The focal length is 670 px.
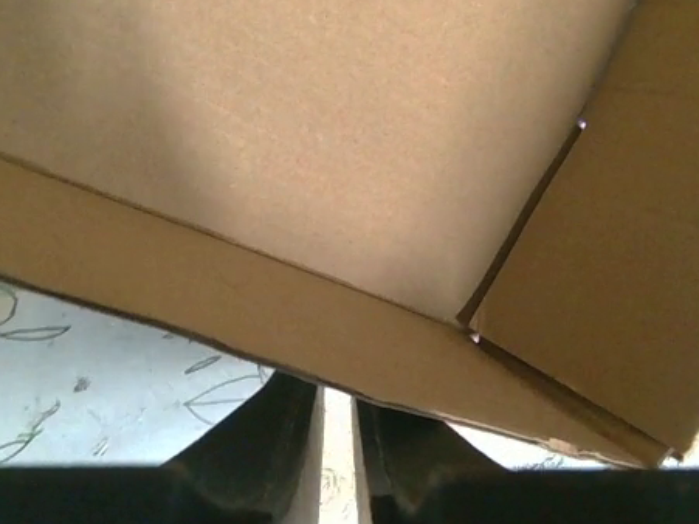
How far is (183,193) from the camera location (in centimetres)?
12.8

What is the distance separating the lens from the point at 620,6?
16.4 cm

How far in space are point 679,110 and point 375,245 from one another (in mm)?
75

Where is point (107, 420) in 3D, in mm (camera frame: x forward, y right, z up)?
(135, -49, -32)

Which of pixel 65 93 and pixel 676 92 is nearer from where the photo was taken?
pixel 65 93

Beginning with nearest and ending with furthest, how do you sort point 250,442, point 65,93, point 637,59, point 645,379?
point 250,442, point 65,93, point 645,379, point 637,59

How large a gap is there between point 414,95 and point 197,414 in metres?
0.084

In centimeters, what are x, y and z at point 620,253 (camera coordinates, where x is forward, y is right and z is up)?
(14.8, 6.0, 0.2)

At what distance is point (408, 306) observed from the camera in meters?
0.162

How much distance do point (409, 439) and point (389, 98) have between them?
0.080 meters

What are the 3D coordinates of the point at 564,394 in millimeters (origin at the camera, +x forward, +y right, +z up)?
(149, 48, -30)

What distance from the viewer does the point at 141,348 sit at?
0.134 m

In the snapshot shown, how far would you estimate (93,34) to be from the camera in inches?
4.44

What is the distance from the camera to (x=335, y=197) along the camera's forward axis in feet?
0.472

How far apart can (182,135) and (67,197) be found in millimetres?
24

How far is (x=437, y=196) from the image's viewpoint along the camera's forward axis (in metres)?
0.156

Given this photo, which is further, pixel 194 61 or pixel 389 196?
pixel 389 196

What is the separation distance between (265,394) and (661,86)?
0.380ft

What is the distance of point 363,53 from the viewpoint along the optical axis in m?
0.136

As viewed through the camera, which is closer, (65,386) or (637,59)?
(65,386)

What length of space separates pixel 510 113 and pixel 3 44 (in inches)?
4.22

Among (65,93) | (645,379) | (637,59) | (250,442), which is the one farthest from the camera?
(637,59)

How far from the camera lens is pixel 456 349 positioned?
148 millimetres
